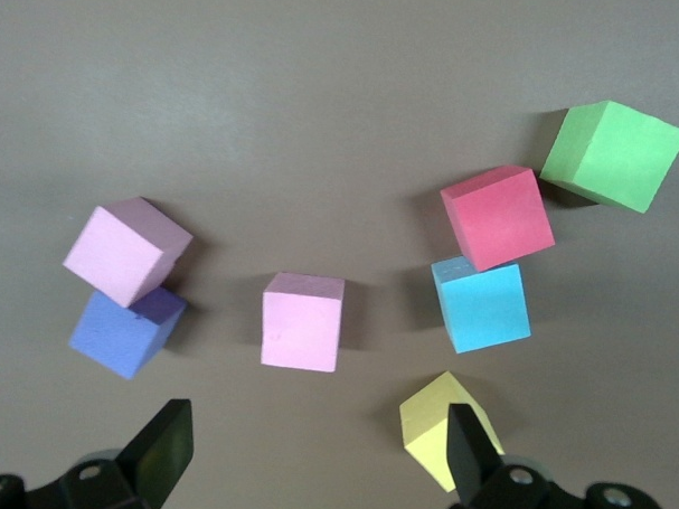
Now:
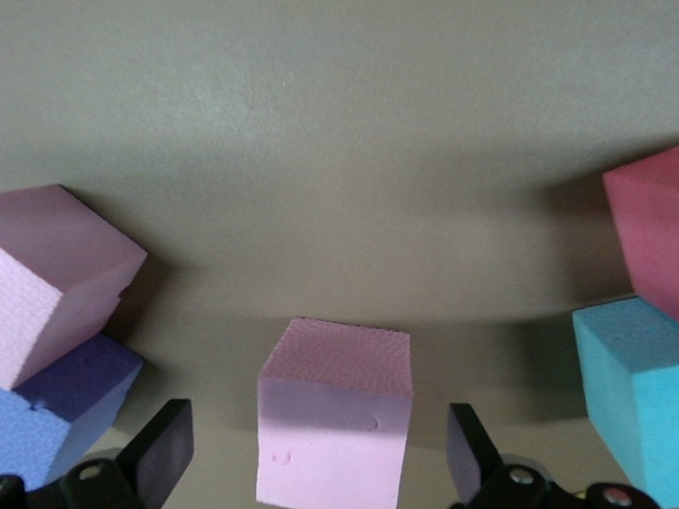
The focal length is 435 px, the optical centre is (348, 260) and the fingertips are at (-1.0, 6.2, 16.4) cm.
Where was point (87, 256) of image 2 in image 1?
[166, 236]
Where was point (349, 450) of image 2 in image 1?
[310, 330]
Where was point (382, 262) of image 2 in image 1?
[328, 238]
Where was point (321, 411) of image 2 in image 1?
[295, 309]
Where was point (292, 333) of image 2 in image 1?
[279, 278]
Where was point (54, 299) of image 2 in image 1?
[157, 255]
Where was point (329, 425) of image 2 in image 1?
[299, 317]
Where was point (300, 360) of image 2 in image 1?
[284, 286]
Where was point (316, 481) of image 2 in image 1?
[293, 349]
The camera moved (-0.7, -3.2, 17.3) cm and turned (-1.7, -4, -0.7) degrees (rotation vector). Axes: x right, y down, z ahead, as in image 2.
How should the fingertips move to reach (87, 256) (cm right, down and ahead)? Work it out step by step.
In image 1: (166, 236)
Lens distortion: small
Corrected for the turn = (166, 236) rotated by (1.7, 4, 0.7) degrees = (201, 222)
Shift in x = 201 − 87 = 114 px
Pixels from centre = 201 − 348 = -147 px
Depth = (focal length × move right − pixels from centre × move ahead) ÷ shift = (435 × (-0.7) − (-147) × 17.3) ÷ 114 = (-304.5 − (-2543.1)) ÷ 114 = 2238.6 ÷ 114 = 19.6 cm
Right of the camera = (x − centre x) × depth ÷ focal length = (87 − 348) × 19.6 ÷ 435 = -11.8 cm
Down from the camera = (y − centre y) × depth ÷ focal length = (256 − 260) × 19.6 ÷ 435 = -0.2 cm
From the fingertips = (right, down, depth) − fingertips = (-11.8, -0.2, 19.6) − (-1.0, 6.2, 16.4) = (-10.8, -6.4, 3.2) cm
Would the fingertips close on that exact spot? no
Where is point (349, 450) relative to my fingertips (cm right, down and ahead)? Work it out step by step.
In image 1: (310, 330)
Lens distortion: small
Corrected for the turn = (310, 330) rotated by (1.7, 4, 0.7) degrees = (340, 316)
Shift in y = 316 − 450 = -134 px
Pixels from centre = 316 − 260 = 56 px
Depth = (focal length × move down − pixels from centre × move ahead) ÷ shift = (435 × (-3.2) − 56 × 17.3) ÷ (-134) = (-1392 − 968.8) ÷ (-134) = -2360.8 ÷ (-134) = 17.6 cm
Right of the camera = (x − centre x) × depth ÷ focal length = (349 − 348) × 17.6 ÷ 435 = 0.0 cm
Down from the camera = (y − centre y) × depth ÷ focal length = (450 − 260) × 17.6 ÷ 435 = 7.7 cm
From the fingertips = (right, down, depth) − fingertips = (0.0, 7.7, 17.6) − (-1.0, 6.2, 16.4) = (1.0, 1.5, 1.2) cm
Would the fingertips close on that exact spot? maybe
